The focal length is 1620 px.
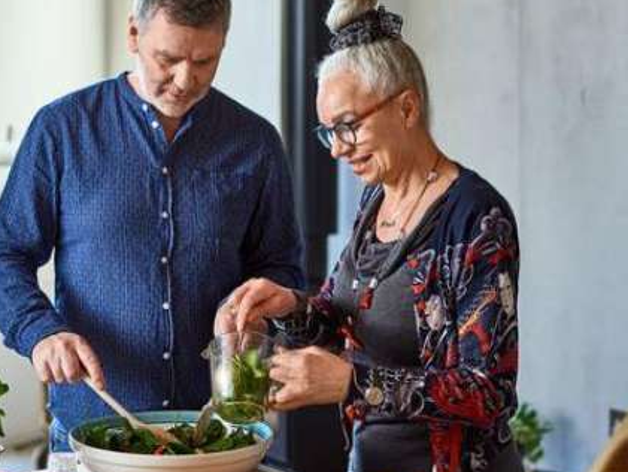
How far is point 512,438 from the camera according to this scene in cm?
269

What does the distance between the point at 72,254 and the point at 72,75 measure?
4.72 meters

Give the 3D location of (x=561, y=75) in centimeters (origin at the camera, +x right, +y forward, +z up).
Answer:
(82, 539, 53)

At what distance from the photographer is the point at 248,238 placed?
10.2 feet

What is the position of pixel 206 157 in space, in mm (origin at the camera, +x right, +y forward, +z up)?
(-201, 3041, 147)

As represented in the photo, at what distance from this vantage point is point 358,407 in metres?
2.46

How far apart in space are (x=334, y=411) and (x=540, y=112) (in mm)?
1234

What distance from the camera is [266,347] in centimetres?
236

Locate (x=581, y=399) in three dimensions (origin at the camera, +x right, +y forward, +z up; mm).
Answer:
(887, 5398, -543)

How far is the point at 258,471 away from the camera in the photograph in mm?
2665

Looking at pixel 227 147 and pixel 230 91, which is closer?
pixel 227 147

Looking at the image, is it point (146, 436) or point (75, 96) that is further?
point (75, 96)

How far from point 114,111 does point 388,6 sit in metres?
3.03

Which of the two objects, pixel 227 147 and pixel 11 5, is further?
pixel 11 5

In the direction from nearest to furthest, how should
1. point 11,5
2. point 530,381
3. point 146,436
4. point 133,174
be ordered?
point 146,436
point 133,174
point 530,381
point 11,5

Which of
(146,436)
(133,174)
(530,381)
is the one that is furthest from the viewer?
(530,381)

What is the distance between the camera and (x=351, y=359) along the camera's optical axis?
105 inches

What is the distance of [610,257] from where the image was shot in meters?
5.25

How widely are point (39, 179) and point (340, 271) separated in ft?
2.00

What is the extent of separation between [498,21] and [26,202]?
9.78 ft

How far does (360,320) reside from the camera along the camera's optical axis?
8.77 feet

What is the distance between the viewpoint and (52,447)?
3.08 meters

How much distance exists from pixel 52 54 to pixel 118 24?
1.28 feet
